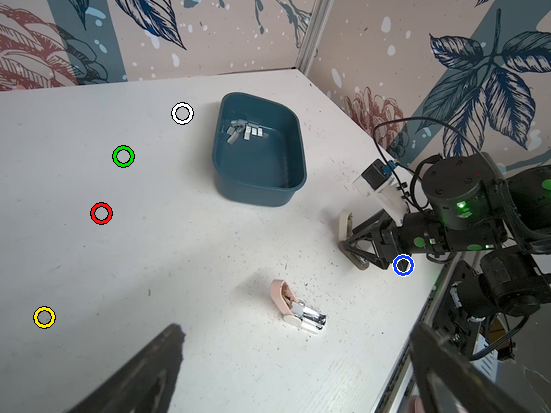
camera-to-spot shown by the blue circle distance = 0.321 m
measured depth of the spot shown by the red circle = 0.352 m
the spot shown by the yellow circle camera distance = 0.274 m
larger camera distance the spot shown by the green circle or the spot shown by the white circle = the spot shown by the white circle
